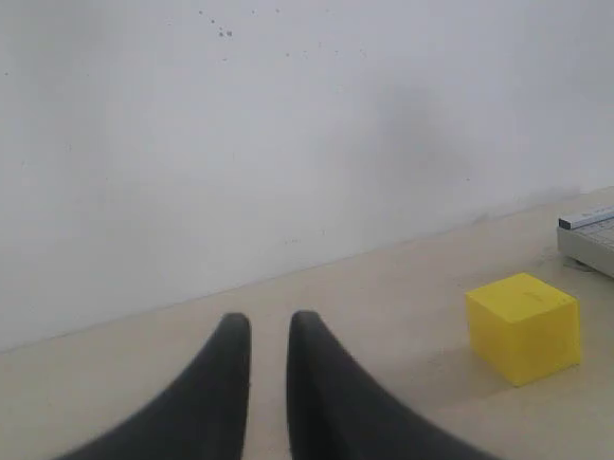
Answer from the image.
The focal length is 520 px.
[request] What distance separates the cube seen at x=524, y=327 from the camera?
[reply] Roughly 15.9 inches.
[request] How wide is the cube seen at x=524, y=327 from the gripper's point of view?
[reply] roughly 3.6 inches
